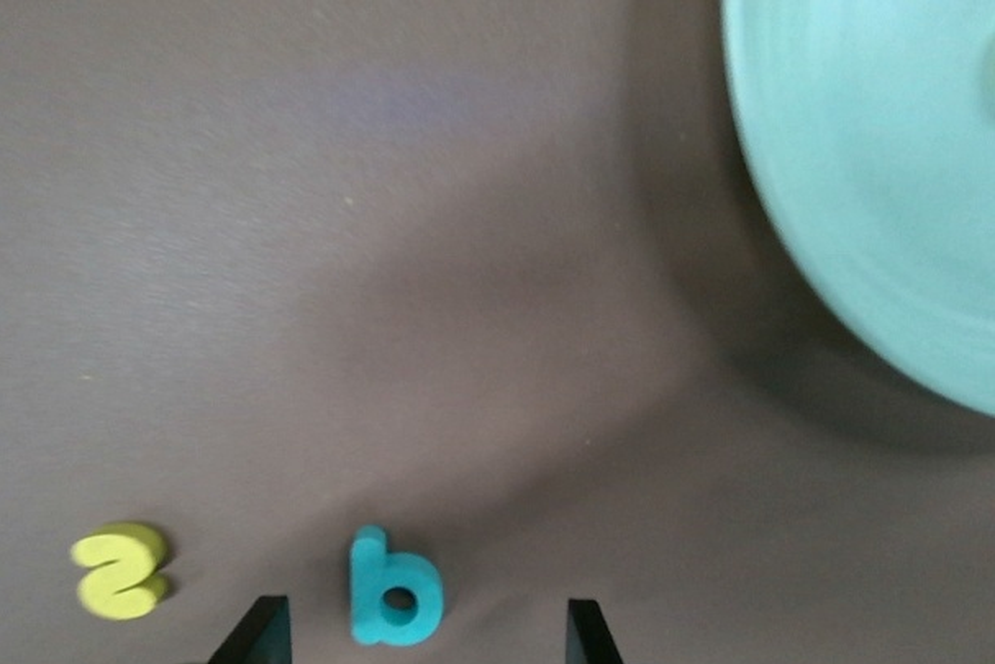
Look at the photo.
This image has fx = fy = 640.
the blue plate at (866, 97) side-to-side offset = Right: 4.0 inches.
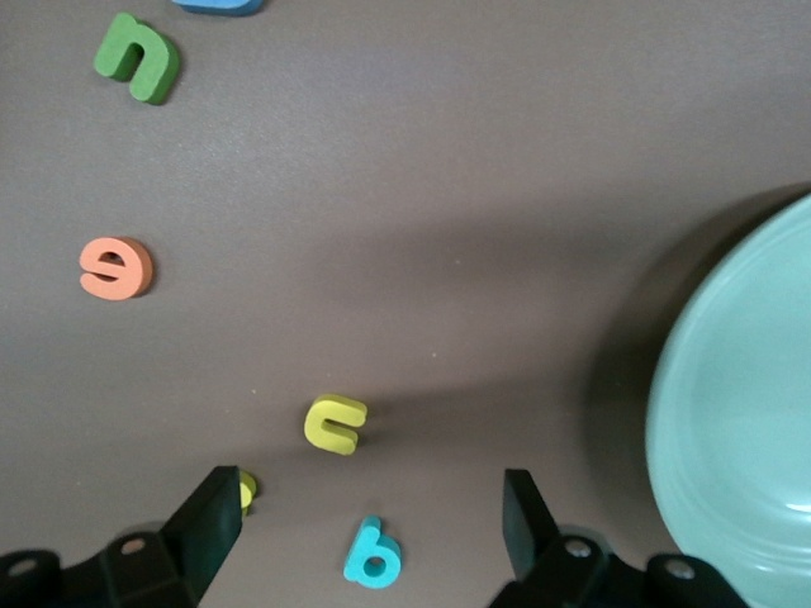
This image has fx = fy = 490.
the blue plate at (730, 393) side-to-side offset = Right: 5.9 inches.
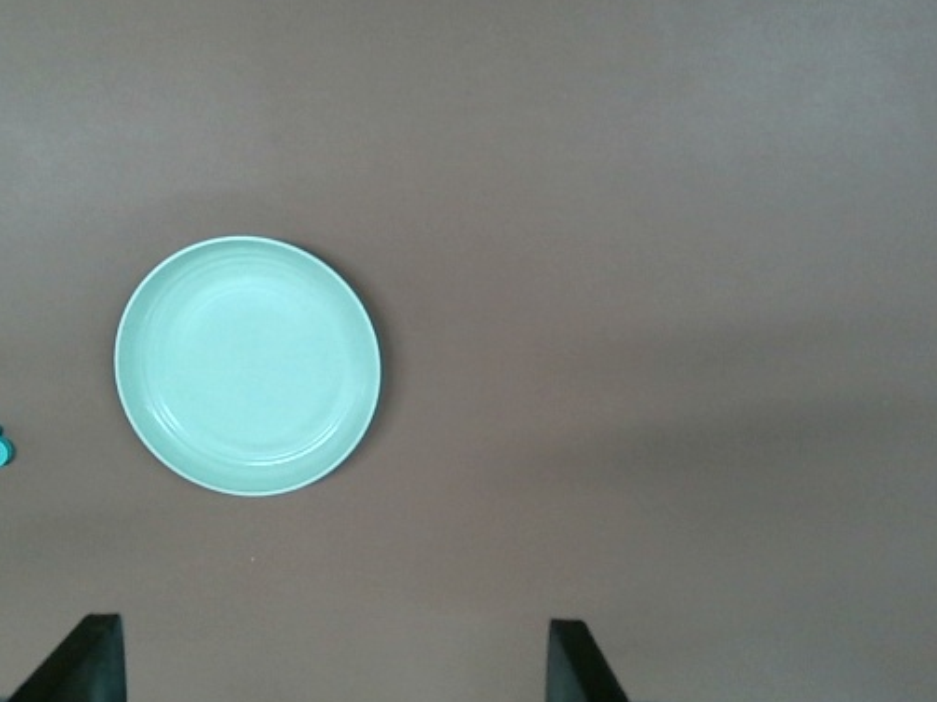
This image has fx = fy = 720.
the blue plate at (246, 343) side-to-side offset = Left: 3.8 inches.
